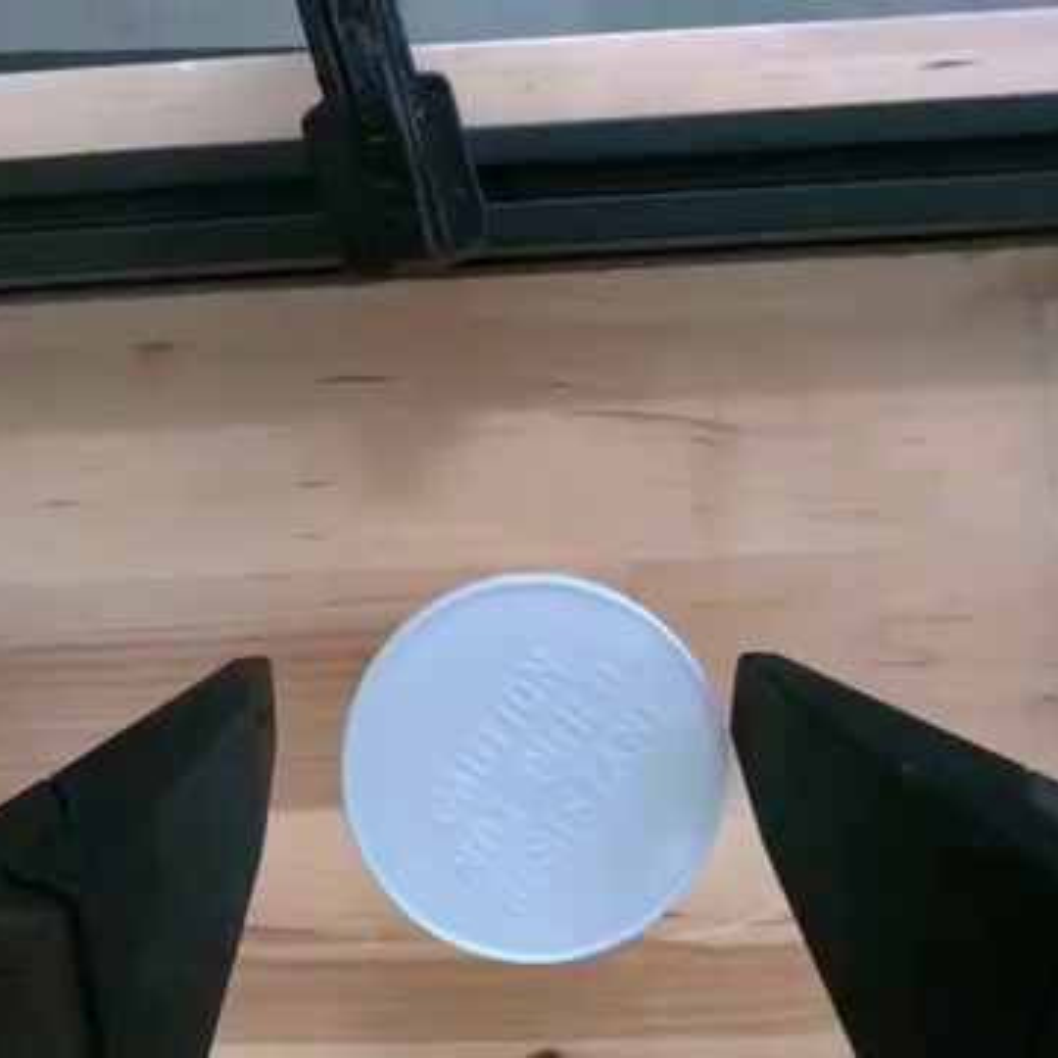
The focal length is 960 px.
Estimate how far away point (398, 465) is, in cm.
17.6
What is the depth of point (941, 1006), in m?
0.07
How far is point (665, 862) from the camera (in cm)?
10.9
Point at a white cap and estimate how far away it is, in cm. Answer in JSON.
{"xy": [536, 750], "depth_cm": 11.0}
